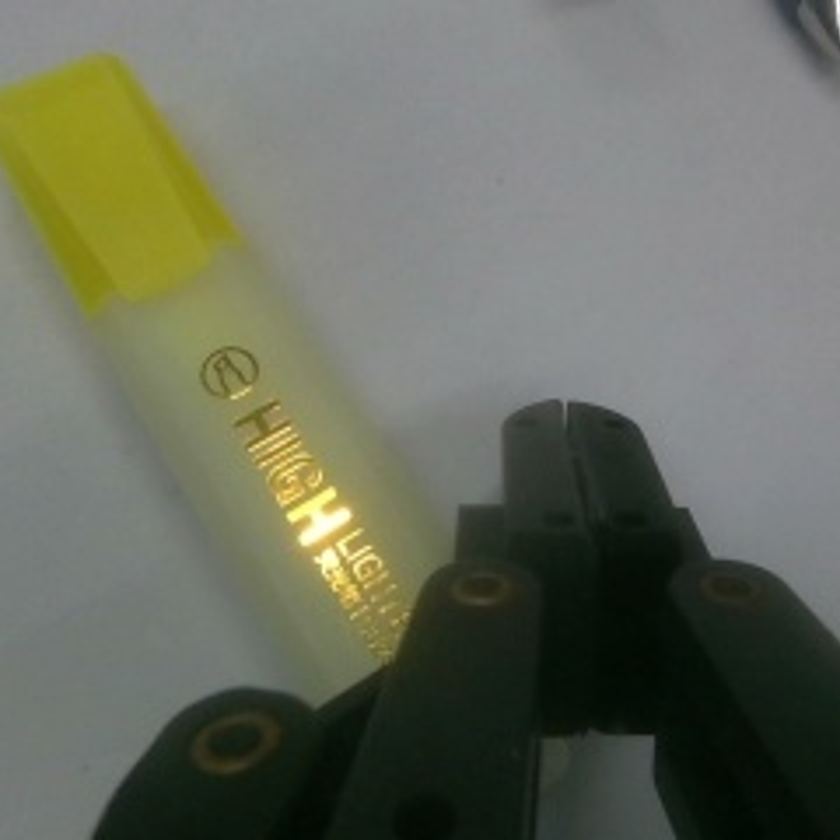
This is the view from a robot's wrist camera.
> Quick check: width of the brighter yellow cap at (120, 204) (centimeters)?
That'd be about 2.2 cm.
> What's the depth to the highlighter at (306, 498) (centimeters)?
Looks like 10.3 cm.
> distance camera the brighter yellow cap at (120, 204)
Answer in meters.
About 0.105 m.
